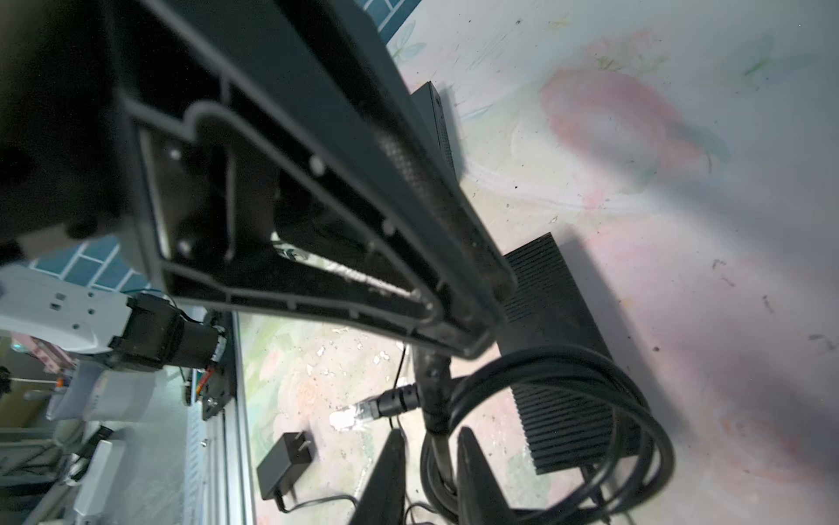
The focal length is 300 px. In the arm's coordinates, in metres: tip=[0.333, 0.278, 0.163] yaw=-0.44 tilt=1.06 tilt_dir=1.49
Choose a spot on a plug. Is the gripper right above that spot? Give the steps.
Plug: pixel (286, 462)
Where the gripper would land: (429, 443)
Error right in the image: about -0.238 m
Error up in the image: about -0.016 m
Image right, in the arm's axes = (cos(yaw), sin(yaw)) = (cos(-0.44), sin(-0.44)) = (0.905, -0.426)
Image up, in the arm's axes = (-sin(yaw), cos(yaw)) = (0.426, 0.905)
Move = error right * image right + error up * image up = -0.238 * (0.905, -0.426) + (-0.016) * (0.426, 0.905) = (-0.222, 0.087) m
Goal = tip + move = (0.333, 0.278) + (-0.222, 0.087) = (0.111, 0.365) m
Distance to move = sqrt((-0.222)^2 + 0.087^2) = 0.238 m
Lined up (within 0.02 m)? 0.238 >= 0.02, so no
